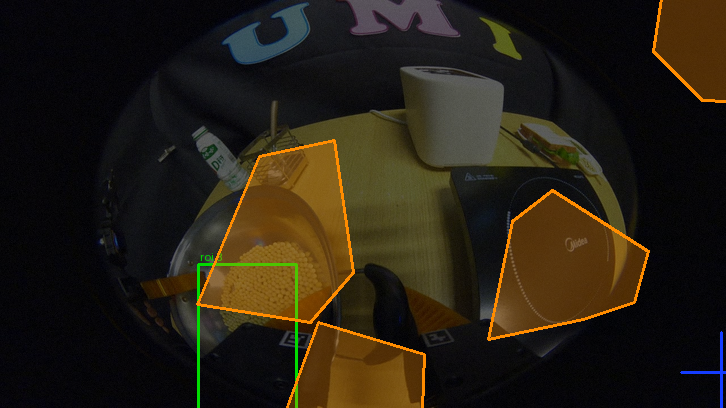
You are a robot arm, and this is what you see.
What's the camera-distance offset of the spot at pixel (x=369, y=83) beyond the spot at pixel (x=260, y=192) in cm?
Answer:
28.2 centimetres.
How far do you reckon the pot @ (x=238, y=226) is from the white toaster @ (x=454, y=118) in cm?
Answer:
32.3 centimetres.
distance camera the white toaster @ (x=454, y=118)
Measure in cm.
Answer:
17.8 centimetres.
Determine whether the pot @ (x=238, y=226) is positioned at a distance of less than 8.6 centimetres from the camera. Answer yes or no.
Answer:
No.
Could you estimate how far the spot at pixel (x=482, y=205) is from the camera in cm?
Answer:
15.0 centimetres.
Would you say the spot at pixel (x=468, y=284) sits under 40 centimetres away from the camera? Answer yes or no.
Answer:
Yes.
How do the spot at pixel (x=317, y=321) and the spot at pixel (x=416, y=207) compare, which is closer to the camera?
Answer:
The spot at pixel (x=317, y=321).
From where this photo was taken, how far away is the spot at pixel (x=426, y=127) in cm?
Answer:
21.1 centimetres.
